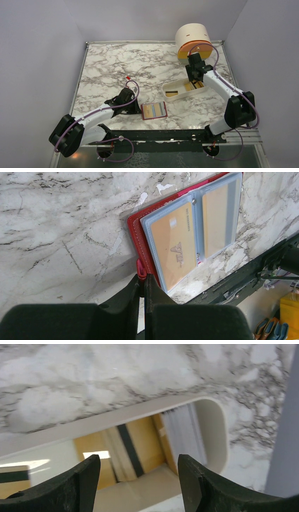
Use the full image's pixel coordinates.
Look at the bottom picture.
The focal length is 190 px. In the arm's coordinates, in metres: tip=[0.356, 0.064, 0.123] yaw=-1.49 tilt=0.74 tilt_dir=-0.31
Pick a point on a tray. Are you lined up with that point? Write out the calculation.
Tray: pixel (219, 438)
Going straight down, the gripper lands at: (115, 433)
Error right in the image ≈ 0.113 m
Error up in the image ≈ -0.003 m
Image right, in the arm's axes = (cos(yaw), sin(yaw)) = (cos(-1.49), sin(-1.49)) = (0.081, -0.997)
Image up, in the arm's axes = (-sin(yaw), cos(yaw)) = (0.997, 0.081)
Move = error right * image right + error up * image up = 0.113 * (0.081, -0.997) + (-0.003) * (0.997, 0.081) = (0.006, -0.113) m
Goal = tip + move = (0.356, 0.064) + (0.006, -0.113) = (0.362, -0.049) m
Distance to move = sqrt(0.006^2 + (-0.113)^2) = 0.113 m
Lined up (within 0.02 m)? 0.113 >= 0.02, so no
